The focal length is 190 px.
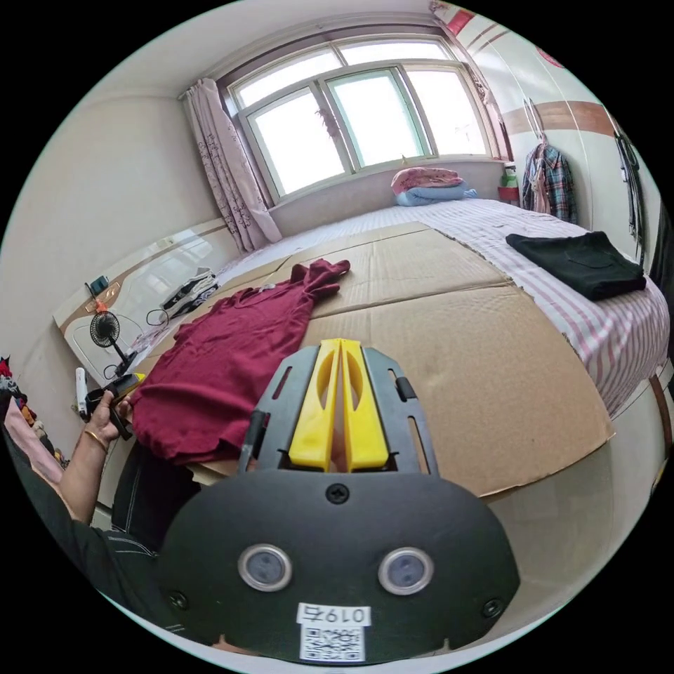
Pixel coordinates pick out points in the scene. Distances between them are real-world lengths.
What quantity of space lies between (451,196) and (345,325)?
1724 mm

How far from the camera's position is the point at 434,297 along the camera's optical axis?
10.74 inches

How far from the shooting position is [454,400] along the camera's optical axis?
0.150 m

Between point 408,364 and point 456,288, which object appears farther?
point 456,288

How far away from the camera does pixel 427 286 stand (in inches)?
11.79

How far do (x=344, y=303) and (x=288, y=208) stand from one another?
2.129 meters

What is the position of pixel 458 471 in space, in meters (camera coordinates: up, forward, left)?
(-0.095, 0.107, -0.087)

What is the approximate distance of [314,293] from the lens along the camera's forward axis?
38.0 cm

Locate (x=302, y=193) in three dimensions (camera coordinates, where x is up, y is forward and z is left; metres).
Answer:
(1.659, 1.835, 0.396)

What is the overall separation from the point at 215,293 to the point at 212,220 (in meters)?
1.427

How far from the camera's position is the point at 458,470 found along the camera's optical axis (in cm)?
10.7

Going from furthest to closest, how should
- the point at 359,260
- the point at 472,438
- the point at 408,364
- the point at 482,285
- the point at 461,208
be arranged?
the point at 461,208 > the point at 359,260 > the point at 482,285 > the point at 408,364 > the point at 472,438

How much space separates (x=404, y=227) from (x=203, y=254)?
185.0 cm

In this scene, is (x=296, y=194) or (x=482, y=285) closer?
(x=482, y=285)

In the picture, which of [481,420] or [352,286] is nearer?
[481,420]

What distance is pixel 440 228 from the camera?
2.108ft

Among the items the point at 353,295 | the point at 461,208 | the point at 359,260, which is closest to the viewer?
the point at 353,295

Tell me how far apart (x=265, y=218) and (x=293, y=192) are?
54.2 cm

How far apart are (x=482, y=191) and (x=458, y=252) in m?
2.098

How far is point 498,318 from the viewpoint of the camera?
0.640 feet

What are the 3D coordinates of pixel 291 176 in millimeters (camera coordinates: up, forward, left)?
(1997, 1862, 566)

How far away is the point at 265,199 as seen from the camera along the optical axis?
1.860 m

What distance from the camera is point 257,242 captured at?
2.018 m
